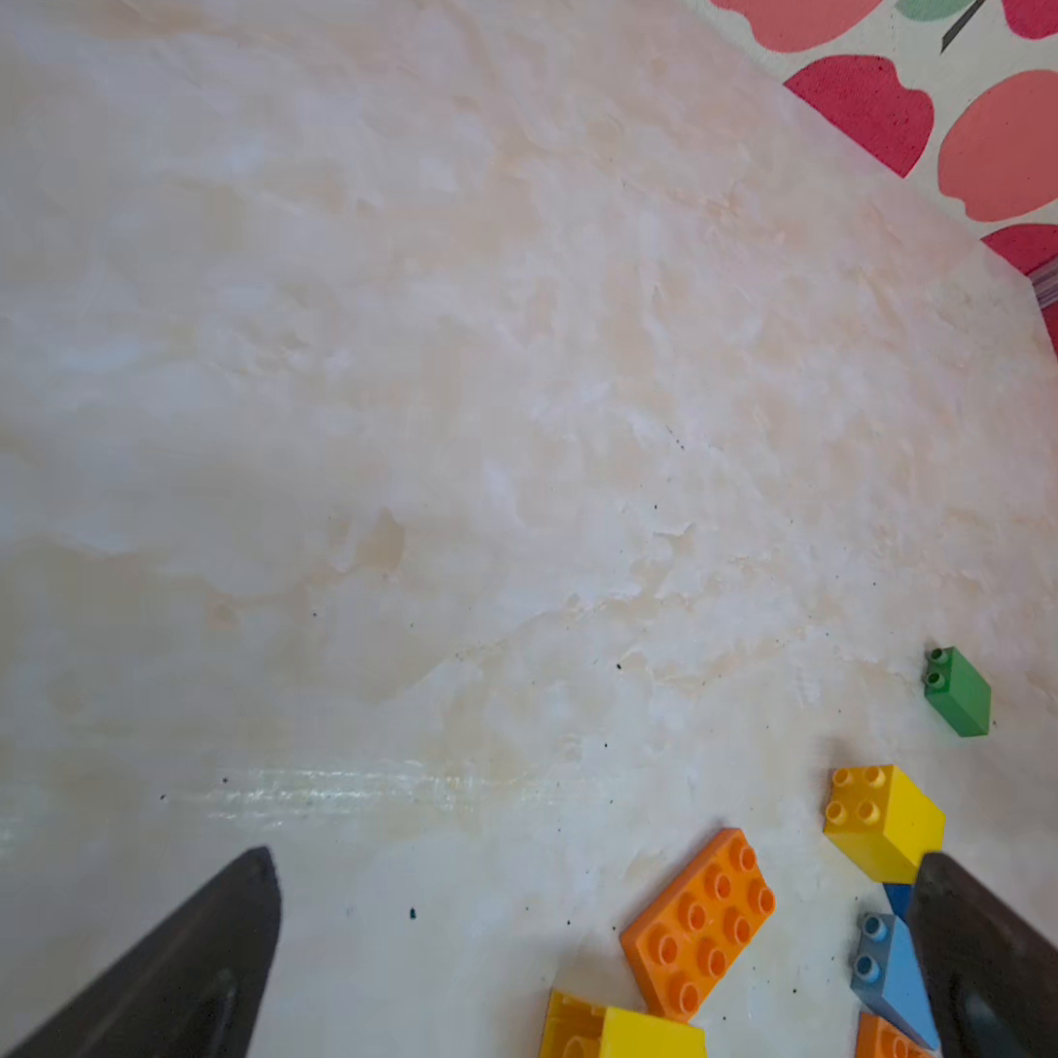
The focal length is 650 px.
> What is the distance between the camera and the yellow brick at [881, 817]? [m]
It's roughly 0.280m from the lens.
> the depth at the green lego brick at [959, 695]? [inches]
About 14.6in from the camera.
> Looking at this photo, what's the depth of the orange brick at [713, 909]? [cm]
It's roughly 24.0cm from the lens.
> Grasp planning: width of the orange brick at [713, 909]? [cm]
About 3.8cm across.
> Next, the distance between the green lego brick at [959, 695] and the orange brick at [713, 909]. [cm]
21.4cm
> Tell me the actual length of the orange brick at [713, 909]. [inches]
It's about 2.5in long.
